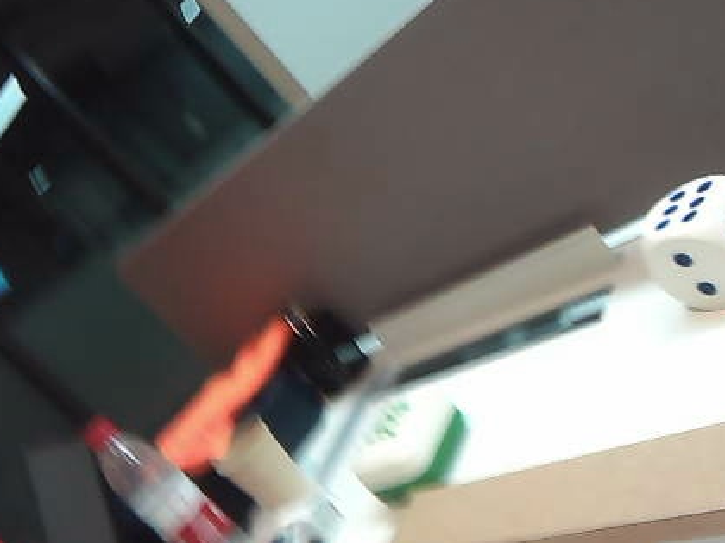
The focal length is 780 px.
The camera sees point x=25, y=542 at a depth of 338.1 cm.
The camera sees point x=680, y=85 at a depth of 71.5 cm.
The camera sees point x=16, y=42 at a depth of 377.8 cm.
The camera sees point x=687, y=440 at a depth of 45.4 cm.
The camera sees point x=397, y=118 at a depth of 86.0 cm.
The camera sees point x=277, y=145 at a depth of 95.9 cm.
